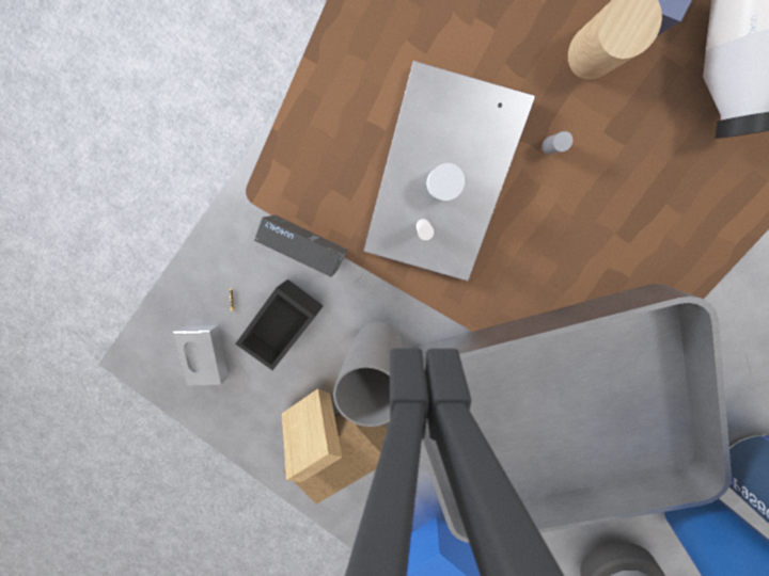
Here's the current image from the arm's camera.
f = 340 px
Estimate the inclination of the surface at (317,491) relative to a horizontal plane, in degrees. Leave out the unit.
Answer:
0
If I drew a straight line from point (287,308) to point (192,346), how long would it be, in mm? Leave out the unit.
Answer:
114
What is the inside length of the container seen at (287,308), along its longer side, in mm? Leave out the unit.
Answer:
67
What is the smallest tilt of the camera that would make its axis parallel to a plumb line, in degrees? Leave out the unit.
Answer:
16
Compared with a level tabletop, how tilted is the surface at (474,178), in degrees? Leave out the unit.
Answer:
0
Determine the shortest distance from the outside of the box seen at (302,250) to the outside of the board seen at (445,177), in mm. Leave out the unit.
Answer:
18
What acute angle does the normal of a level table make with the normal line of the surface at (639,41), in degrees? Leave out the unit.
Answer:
0
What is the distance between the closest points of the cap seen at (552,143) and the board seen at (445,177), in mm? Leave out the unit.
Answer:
24
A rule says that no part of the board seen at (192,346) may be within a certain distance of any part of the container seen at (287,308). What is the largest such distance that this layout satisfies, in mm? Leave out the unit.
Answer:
35
